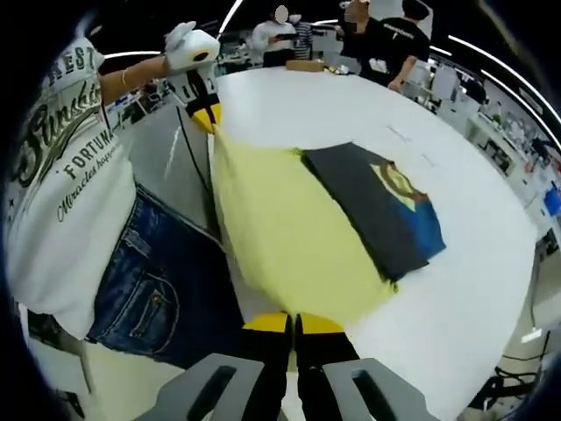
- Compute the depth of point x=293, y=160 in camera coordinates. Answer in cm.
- 36.6 cm.
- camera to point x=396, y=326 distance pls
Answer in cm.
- 19.6 cm.
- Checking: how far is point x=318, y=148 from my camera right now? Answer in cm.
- 41.0 cm.
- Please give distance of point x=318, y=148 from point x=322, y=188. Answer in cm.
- 14.5 cm.
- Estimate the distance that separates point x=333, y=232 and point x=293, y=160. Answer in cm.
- 18.5 cm.
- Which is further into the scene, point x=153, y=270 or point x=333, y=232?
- Point x=333, y=232.
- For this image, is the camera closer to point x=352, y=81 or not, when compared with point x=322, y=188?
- No.
